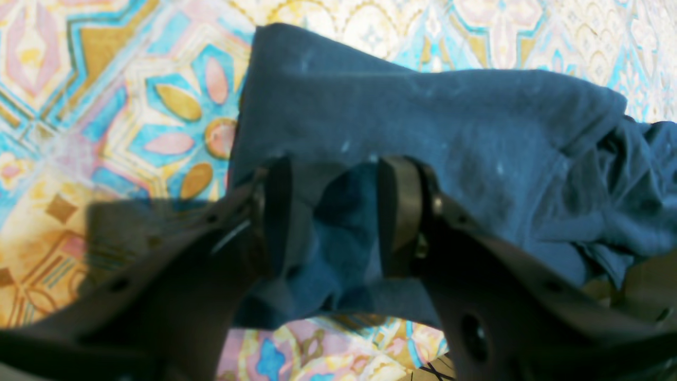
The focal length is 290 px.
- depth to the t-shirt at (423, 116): 5.9 in.
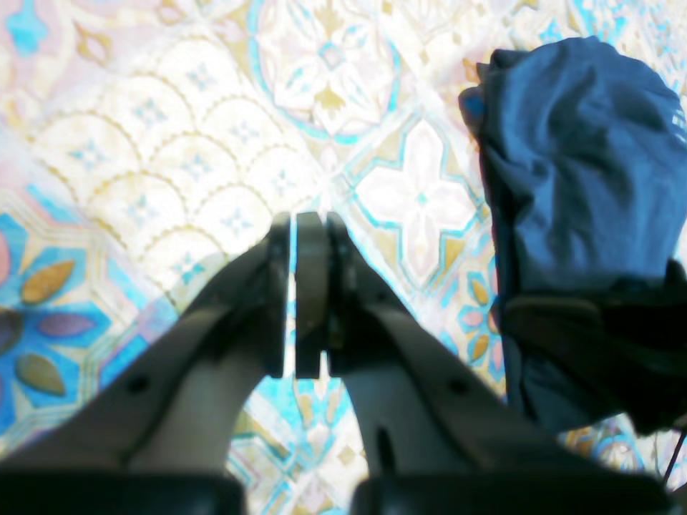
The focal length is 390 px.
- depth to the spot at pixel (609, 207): 10.3 in.
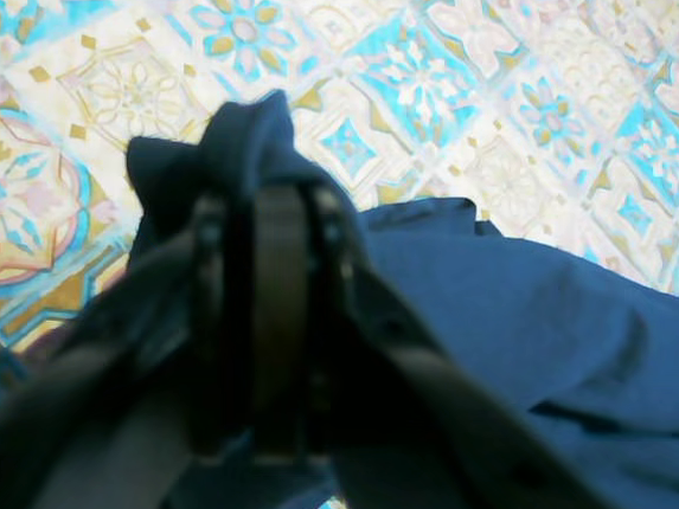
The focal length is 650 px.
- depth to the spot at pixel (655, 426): 14.1 in.
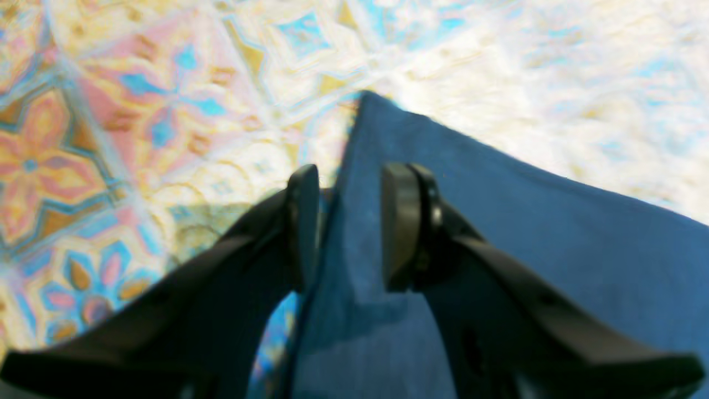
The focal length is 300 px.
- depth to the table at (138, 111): 7.3 in.
